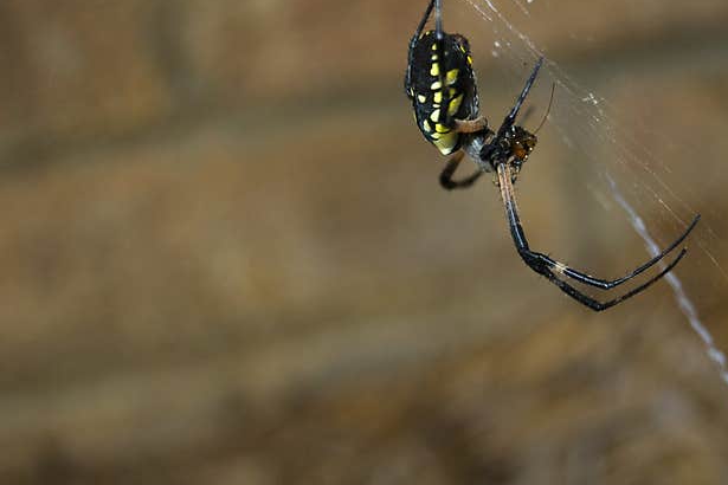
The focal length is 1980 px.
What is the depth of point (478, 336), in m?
0.345
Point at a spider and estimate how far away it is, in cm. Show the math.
Position in the image: (487, 147)
Opposite edges: (412, 37), (611, 306)
Size in pixels = √((611 - 412)² + (306 - 37)²) = 335 px
Physical size ≈ 4.1 cm
Depth = focal length · physical size / size in pixels = 1980 · 4.1 / 335 = 24.2 cm
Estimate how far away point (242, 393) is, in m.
0.342
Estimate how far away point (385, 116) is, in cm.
33.2
